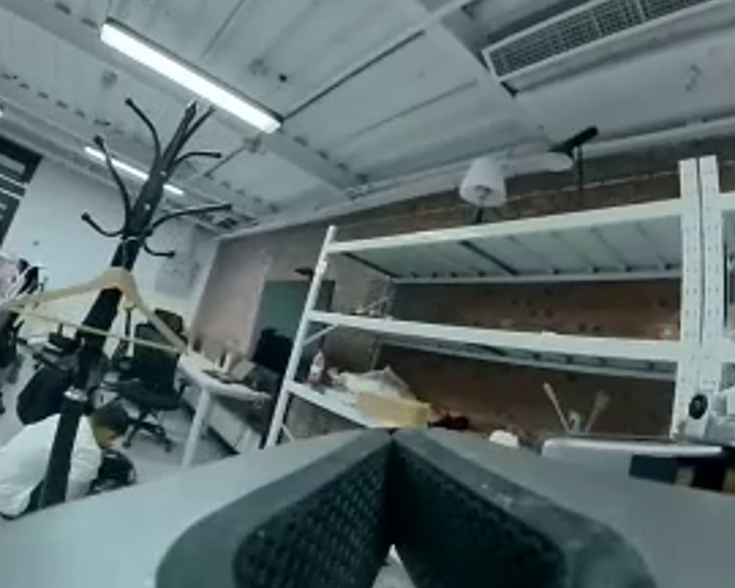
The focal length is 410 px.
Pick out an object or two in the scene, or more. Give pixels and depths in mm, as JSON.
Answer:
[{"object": "rack", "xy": [80, 363], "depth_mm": 829}]

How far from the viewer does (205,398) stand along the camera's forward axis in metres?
3.223

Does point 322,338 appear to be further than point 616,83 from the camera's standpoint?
Yes

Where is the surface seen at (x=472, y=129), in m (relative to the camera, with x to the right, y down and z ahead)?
(0.718, -1.114, 2.600)

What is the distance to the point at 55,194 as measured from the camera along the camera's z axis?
4841 mm

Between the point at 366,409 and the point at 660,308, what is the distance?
1.338 meters

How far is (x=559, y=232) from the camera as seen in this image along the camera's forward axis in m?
1.450

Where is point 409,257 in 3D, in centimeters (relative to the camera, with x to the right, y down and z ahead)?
(23.3, -20.0, 225.0)

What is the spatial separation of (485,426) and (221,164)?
3.880 metres

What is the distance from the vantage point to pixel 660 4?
1.069 m

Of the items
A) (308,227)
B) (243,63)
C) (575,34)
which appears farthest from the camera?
(308,227)

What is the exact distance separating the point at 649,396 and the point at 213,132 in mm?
3926

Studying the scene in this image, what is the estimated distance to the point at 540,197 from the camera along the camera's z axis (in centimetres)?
220.6

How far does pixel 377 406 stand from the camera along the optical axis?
1739 mm

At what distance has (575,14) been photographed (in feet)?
4.229

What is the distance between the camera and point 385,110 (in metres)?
2.656

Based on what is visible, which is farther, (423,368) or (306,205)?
(306,205)

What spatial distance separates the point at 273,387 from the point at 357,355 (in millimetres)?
988
